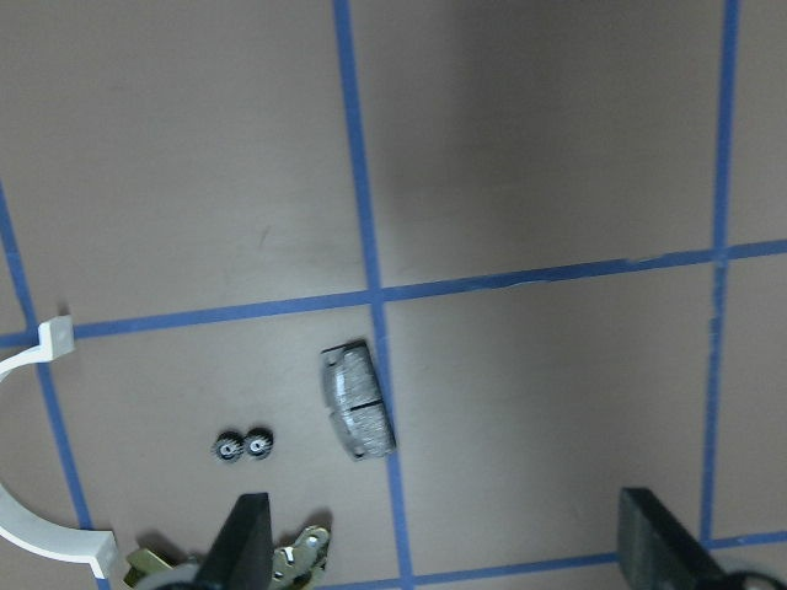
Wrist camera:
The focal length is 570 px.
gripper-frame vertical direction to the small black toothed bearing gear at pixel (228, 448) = down
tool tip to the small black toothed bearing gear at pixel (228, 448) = 30cm
